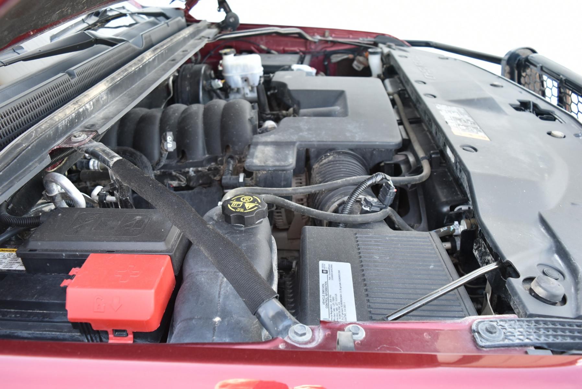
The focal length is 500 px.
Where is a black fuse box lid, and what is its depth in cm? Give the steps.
Location: (100, 238)
Endpoints: (18, 248), (180, 231)
Size in the image = sqrt((180 - 18)^2 + (248 - 231)^2) = 163 px
Physical size ≈ 25.4 cm
Depth = focal length * physical size / size in the image = 500 * 25.4 / 163 = 77.9 cm
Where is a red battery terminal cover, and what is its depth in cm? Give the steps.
Location: (120, 293)
Endpoints: (67, 301), (175, 284)
Size in the image = sqrt((175 - 67)^2 + (301 - 284)^2) = 109 px
Physical size ≈ 15.1 cm
Depth = focal length * physical size / size in the image = 500 * 15.1 / 109 = 69.3 cm
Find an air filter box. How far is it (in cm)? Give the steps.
Location: (374, 275)
Endpoints: (299, 270), (465, 291)
Size in the image = sqrt((465 - 299)^2 + (291 - 270)^2) = 167 px
Physical size ≈ 28.4 cm
Depth = focal length * physical size / size in the image = 500 * 28.4 / 167 = 85.0 cm
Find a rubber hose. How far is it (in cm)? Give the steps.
Location: (348, 180)
Endpoints: (222, 199), (421, 148)
Size in the image = sqrt((421 - 222)^2 + (199 - 148)^2) = 205 px
Physical size ≈ 42.9 cm
Depth = focal length * physical size / size in the image = 500 * 42.9 / 205 = 104.6 cm
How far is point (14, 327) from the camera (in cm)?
74.6
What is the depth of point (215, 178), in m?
1.279
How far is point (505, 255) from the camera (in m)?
0.781
